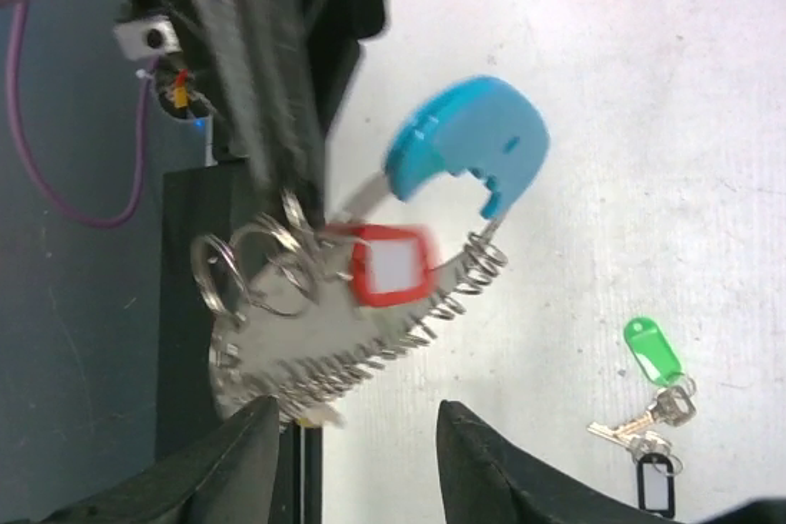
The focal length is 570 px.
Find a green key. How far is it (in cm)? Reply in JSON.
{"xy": [646, 348], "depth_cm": 38.1}
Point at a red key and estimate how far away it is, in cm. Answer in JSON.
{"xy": [391, 269], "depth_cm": 13.3}
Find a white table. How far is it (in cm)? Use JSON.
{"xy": [715, 172], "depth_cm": 38.0}
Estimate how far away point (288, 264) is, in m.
0.126
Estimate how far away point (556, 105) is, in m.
0.417
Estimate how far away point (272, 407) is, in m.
0.142
